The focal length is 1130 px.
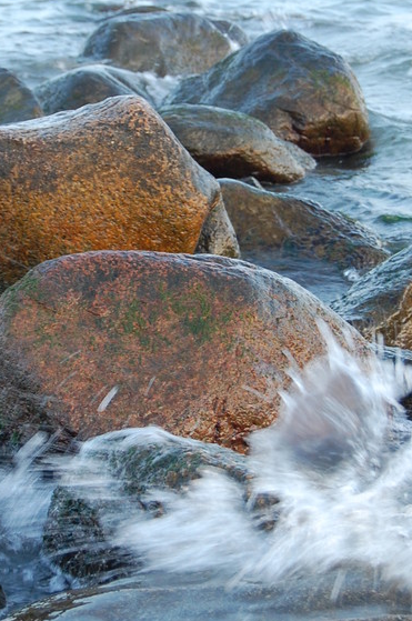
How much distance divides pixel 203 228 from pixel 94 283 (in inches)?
46.0

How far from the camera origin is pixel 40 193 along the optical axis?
14.6ft

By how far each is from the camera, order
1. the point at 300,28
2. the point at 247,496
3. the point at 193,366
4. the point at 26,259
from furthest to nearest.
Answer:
the point at 300,28, the point at 26,259, the point at 193,366, the point at 247,496

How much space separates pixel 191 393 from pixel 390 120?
5912mm

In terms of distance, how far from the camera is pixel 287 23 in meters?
13.0

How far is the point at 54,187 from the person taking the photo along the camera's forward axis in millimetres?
4451

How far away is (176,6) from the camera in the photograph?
14.3 meters

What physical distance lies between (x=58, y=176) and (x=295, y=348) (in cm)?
127

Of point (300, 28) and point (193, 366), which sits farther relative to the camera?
point (300, 28)

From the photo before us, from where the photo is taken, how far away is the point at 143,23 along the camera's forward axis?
10.2 meters

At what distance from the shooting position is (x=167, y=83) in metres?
9.42

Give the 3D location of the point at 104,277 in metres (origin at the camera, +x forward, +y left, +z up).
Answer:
(3.74, 0.34, 0.11)

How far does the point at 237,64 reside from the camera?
26.6 feet

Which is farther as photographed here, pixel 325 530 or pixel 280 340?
pixel 280 340

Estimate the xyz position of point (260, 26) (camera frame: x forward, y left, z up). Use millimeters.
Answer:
(12985, -638, 3307)

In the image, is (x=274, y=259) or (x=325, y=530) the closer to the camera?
(x=325, y=530)

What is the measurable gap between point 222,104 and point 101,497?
5.19 meters

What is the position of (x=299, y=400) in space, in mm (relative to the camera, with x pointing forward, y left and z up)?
(3814, -310, -298)

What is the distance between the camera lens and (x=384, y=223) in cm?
681

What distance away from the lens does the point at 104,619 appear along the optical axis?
100 inches

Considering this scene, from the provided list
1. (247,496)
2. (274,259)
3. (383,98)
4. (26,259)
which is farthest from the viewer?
(383,98)

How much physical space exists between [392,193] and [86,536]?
15.3ft

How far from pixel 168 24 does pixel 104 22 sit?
1017 millimetres
